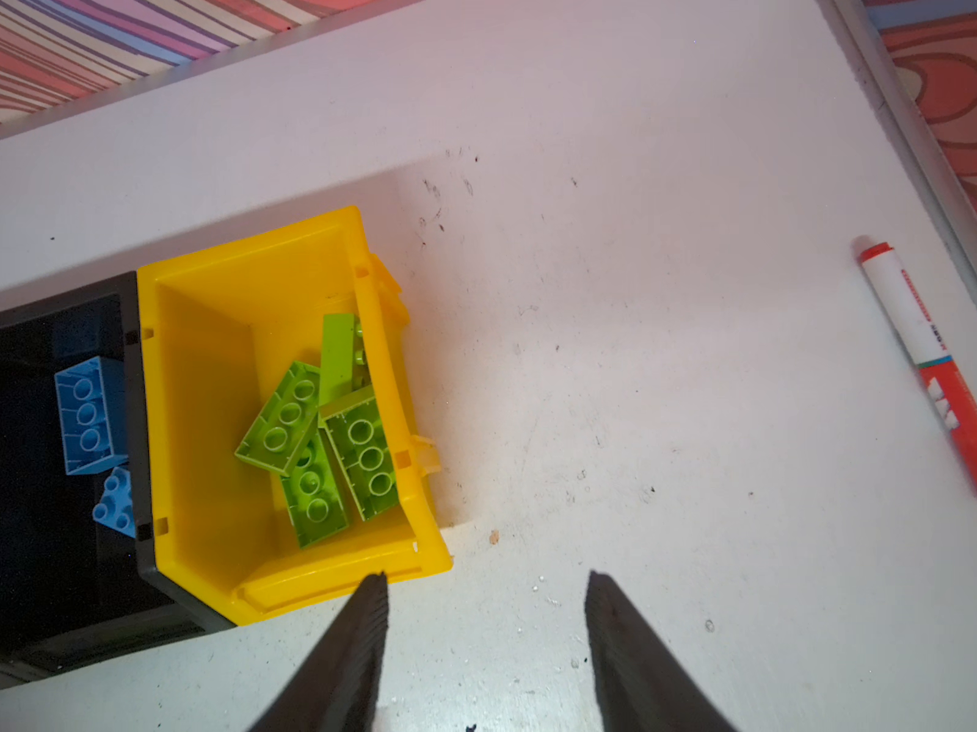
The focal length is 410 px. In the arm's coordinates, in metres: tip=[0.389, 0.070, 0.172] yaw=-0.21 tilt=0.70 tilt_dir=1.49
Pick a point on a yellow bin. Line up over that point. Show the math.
Yellow bin: pixel (233, 303)
Spot straight below the gripper: (507, 516)
Error right in the image ≈ -0.160 m
Error up in the image ≈ 0.118 m
Image right, in the arm's axes = (cos(yaw), sin(yaw)) = (cos(-0.21), sin(-0.21)) = (0.978, -0.208)
Image up, in the arm's axes = (-sin(yaw), cos(yaw)) = (0.208, 0.978)
Move = error right × image right + error up × image up = -0.160 × (0.978, -0.208) + 0.118 × (0.208, 0.978) = (-0.132, 0.149) m
Goal = tip + move = (0.389, 0.070) + (-0.132, 0.149) = (0.257, 0.219) m
Length of the move = √((-0.132)² + 0.149²) = 0.199 m
Lined up before the move (within 0.02 m)? 0.199 ≥ 0.02, so no
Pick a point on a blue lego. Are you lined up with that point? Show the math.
Blue lego: pixel (91, 385)
Spot straight below the gripper: (507, 516)
Error right in the image ≈ -0.264 m
Error up in the image ≈ 0.077 m
Image right, in the arm's axes = (cos(yaw), sin(yaw)) = (cos(-0.21), sin(-0.21)) = (0.978, -0.208)
Image up, in the arm's axes = (-sin(yaw), cos(yaw)) = (0.208, 0.978)
Move = error right × image right + error up × image up = -0.264 × (0.978, -0.208) + 0.077 × (0.208, 0.978) = (-0.242, 0.130) m
Goal = tip + move = (0.389, 0.070) + (-0.242, 0.130) = (0.147, 0.200) m
Length of the move = √((-0.242)² + 0.130²) = 0.275 m
Lined up (within 0.02 m)? 0.275 ≥ 0.02, so no
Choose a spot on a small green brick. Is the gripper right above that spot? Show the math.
Small green brick: pixel (352, 420)
Spot straight below the gripper: (507, 516)
Error right in the image ≈ -0.081 m
Error up in the image ≈ 0.051 m
Image right, in the arm's axes = (cos(yaw), sin(yaw)) = (cos(-0.21), sin(-0.21)) = (0.978, -0.208)
Image up, in the arm's axes = (-sin(yaw), cos(yaw)) = (0.208, 0.978)
Move = error right × image right + error up × image up = -0.081 × (0.978, -0.208) + 0.051 × (0.208, 0.978) = (-0.069, 0.067) m
Goal = tip + move = (0.389, 0.070) + (-0.069, 0.067) = (0.320, 0.137) m
Length of the move = √((-0.069)² + 0.067²) = 0.096 m
Lined up (within 0.02 m)? 0.096 ≥ 0.02, so no
